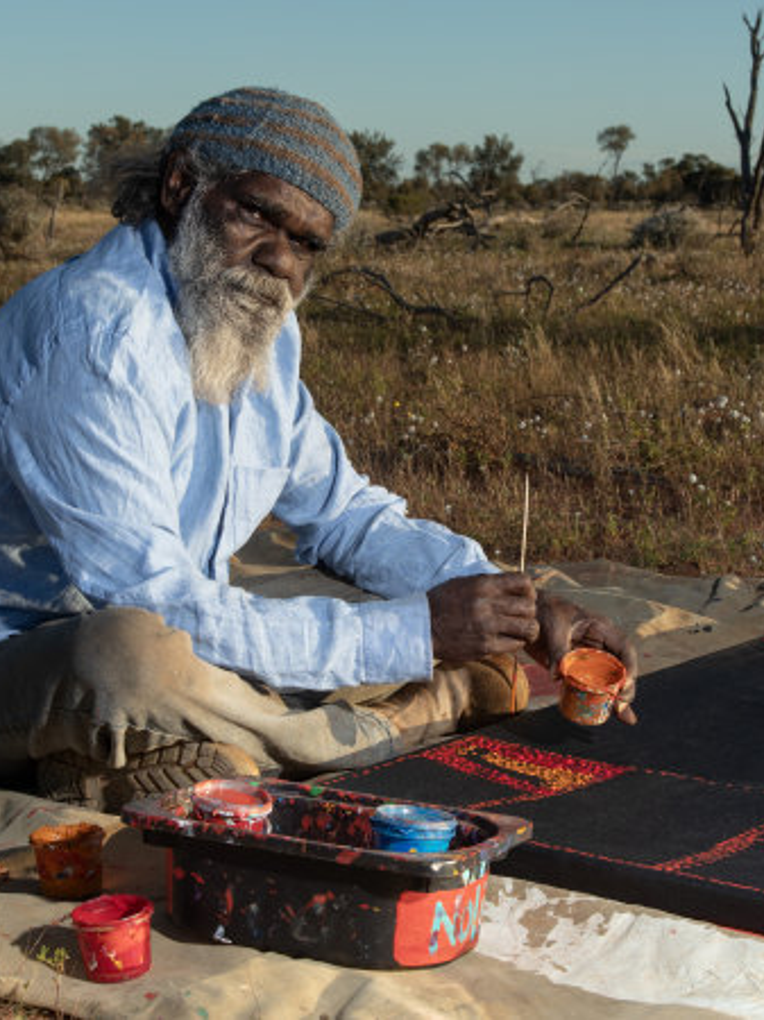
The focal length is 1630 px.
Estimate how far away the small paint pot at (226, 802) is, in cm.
273.8
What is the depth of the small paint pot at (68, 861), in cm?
287.9
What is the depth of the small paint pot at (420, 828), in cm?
268.4
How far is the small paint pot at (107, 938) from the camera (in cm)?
254.7
